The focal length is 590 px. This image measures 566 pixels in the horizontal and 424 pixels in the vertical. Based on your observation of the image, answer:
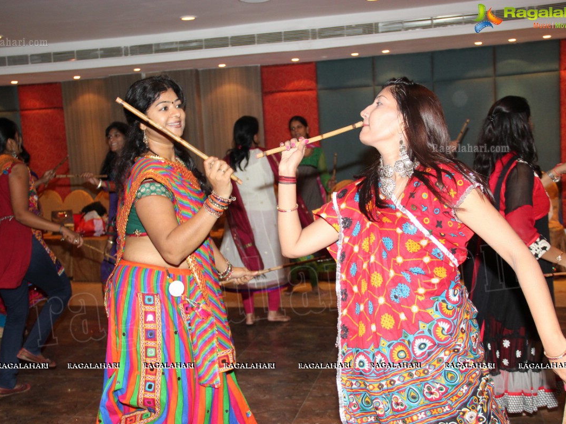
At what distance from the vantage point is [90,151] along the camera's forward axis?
8.26m

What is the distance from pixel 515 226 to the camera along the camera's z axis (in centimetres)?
247

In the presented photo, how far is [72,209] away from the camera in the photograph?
752cm

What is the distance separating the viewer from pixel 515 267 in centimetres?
142

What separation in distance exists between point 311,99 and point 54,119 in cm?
385

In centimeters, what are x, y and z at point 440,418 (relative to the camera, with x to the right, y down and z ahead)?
(39, 52, 147)

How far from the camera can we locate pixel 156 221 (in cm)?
185

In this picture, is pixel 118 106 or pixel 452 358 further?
pixel 118 106

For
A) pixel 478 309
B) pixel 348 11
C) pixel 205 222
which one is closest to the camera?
pixel 205 222

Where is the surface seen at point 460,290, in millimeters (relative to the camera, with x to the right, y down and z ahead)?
(474, 211, 1572)

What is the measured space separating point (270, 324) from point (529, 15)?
3.82 meters

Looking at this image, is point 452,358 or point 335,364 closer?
point 452,358

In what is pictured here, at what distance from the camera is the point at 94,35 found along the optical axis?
21.0 feet

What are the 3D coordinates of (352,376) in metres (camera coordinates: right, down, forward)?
(0.19, 0.45, 1.59)

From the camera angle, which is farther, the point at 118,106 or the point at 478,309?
the point at 118,106

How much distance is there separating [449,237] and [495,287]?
1255mm

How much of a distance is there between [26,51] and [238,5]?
304cm

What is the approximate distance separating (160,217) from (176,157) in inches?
16.2

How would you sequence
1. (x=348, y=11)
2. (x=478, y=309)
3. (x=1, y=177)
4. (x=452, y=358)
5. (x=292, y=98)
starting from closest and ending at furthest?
(x=452, y=358)
(x=478, y=309)
(x=1, y=177)
(x=348, y=11)
(x=292, y=98)

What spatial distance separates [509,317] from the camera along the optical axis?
263 cm

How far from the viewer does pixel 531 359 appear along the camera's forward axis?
2.63 m

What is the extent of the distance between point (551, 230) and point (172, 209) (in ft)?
15.6

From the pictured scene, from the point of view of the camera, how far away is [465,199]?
1.48 metres
